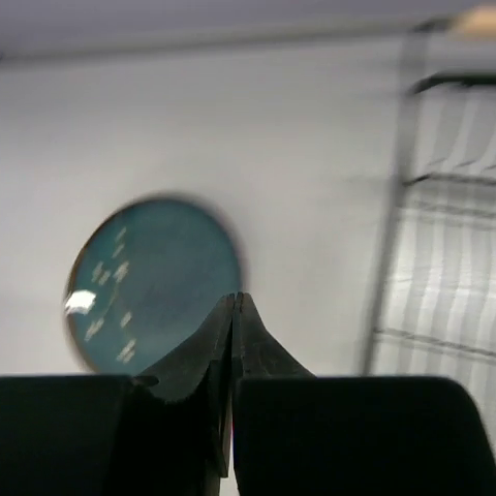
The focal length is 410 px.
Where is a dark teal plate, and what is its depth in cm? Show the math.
Position in the image: (156, 268)
Edges: (75, 342), (215, 218)
Apparent size = √((215 - 75)² + (342 - 218)²) = 187 px
Physical size ≈ 22.8 cm
Depth = focal length × physical size / apparent size = 410 × 22.8 / 187 = 50.0 cm
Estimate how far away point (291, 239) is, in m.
0.472
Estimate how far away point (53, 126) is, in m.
0.626
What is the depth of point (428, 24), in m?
0.508
